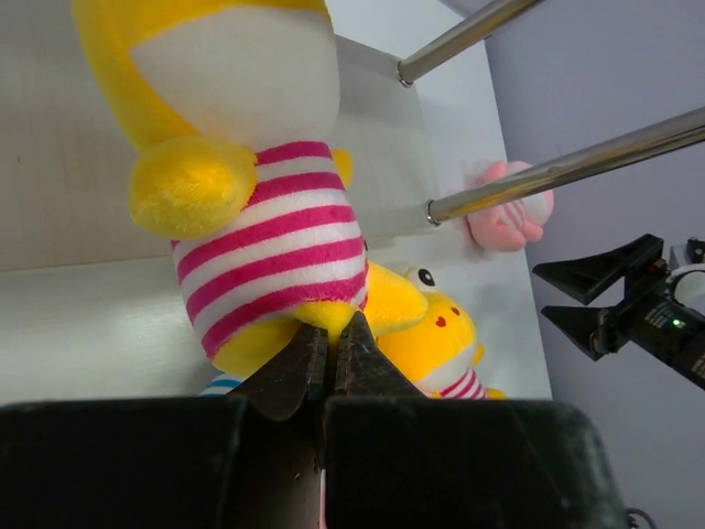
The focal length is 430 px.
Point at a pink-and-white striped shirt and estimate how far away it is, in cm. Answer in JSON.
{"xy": [290, 252], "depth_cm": 12.5}
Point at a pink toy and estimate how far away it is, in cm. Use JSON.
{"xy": [502, 228], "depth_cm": 59.5}
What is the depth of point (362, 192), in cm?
39.4
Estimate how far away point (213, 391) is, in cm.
29.5
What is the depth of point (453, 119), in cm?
66.2
